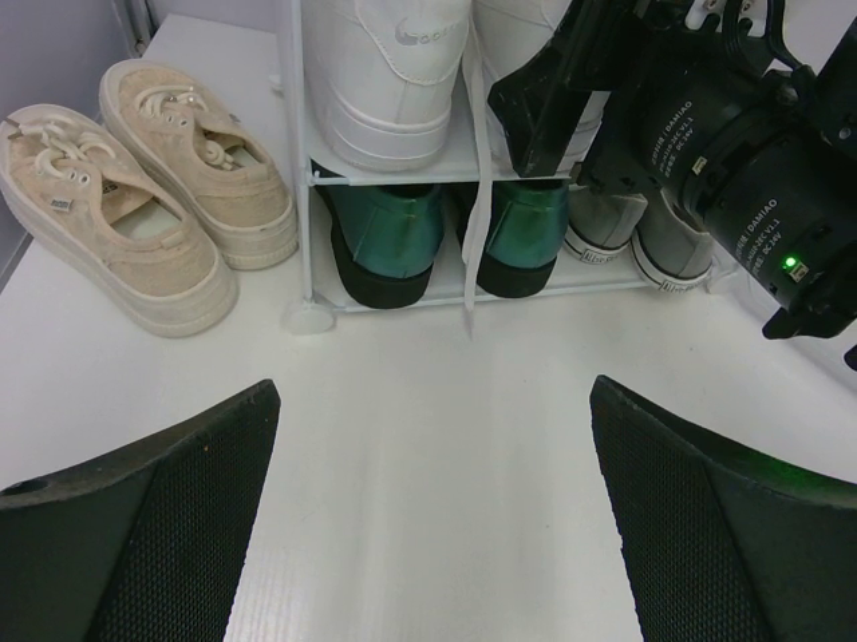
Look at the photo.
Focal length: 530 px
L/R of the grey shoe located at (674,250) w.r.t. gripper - right
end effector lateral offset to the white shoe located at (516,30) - right: 4.4 cm
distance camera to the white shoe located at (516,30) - 27.1 cm
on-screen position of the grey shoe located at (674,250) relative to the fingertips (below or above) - above
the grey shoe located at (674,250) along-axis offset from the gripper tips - 26.0 cm
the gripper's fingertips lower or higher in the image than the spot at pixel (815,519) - higher
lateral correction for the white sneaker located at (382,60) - left
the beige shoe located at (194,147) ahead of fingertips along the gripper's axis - 28.1 cm
